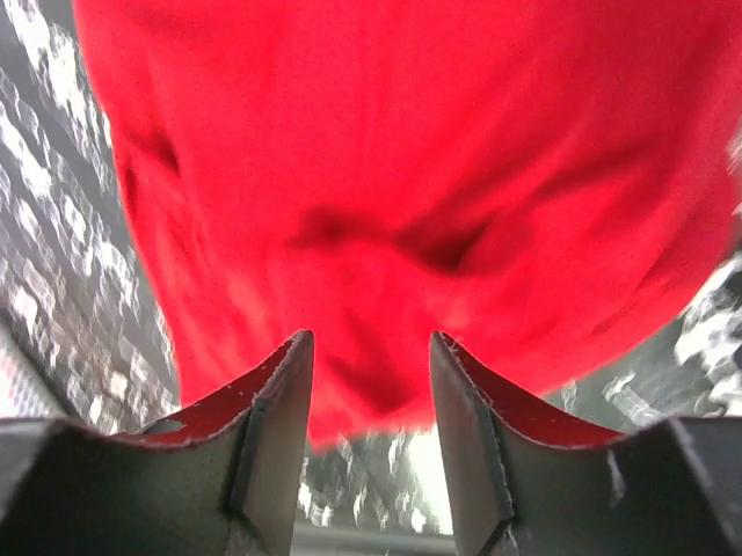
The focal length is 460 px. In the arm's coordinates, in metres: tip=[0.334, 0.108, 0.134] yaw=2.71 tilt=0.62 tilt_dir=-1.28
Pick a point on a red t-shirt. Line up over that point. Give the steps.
Red t-shirt: pixel (377, 174)
Where the gripper would land: (462, 241)
Error right in the picture ~ -0.047 m
Error up in the picture ~ 0.032 m
Picture right, in the arm's axes = (cos(yaw), sin(yaw)) = (cos(2.71), sin(2.71)) = (-0.908, 0.418)
Picture up, in the arm's axes = (-sin(yaw), cos(yaw)) = (-0.418, -0.908)
Move = error right * picture right + error up * picture up = -0.047 * (-0.908, 0.418) + 0.032 * (-0.418, -0.908) = (0.029, -0.049) m
New position = tip + move = (0.334, 0.108) + (0.029, -0.049) = (0.363, 0.059) m
Distance to move = sqrt(0.029**2 + (-0.049)**2) = 0.057 m
Already lined up (within 0.02 m)? 0.057 >= 0.02, so no
